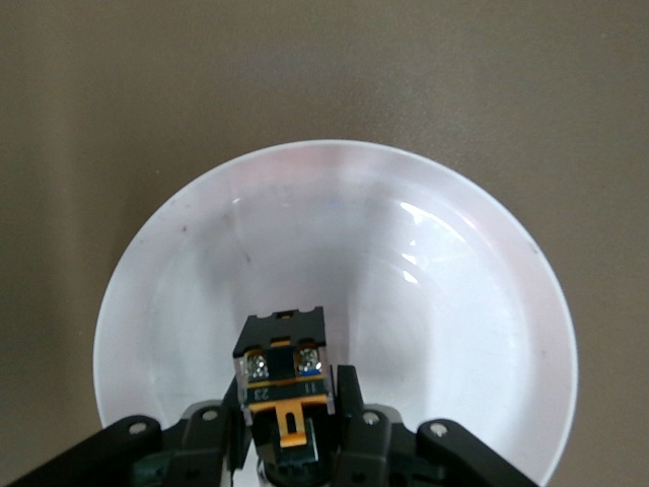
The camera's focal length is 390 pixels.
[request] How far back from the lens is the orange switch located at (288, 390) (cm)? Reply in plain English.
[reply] In camera coordinates, the orange switch located at (288, 390) has a depth of 11.8 centimeters.
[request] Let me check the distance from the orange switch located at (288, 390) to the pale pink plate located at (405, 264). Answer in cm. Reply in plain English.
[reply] The estimated distance from the pale pink plate located at (405, 264) to the orange switch located at (288, 390) is 6.9 centimeters.
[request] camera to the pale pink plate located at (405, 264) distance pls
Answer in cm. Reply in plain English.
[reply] In camera coordinates, the pale pink plate located at (405, 264) has a depth of 15.8 centimeters.
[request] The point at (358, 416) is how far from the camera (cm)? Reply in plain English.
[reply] The picture puts the point at (358, 416) at a depth of 11.8 centimeters.
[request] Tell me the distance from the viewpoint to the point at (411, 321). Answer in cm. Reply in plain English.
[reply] Relative to the camera, the point at (411, 321) sits at a depth of 16.2 centimeters.
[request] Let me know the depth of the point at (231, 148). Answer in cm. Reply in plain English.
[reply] The z-distance from the camera to the point at (231, 148) is 15.7 centimeters.
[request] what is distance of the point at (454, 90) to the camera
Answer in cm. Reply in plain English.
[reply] Relative to the camera, the point at (454, 90) sits at a depth of 15.1 centimeters.
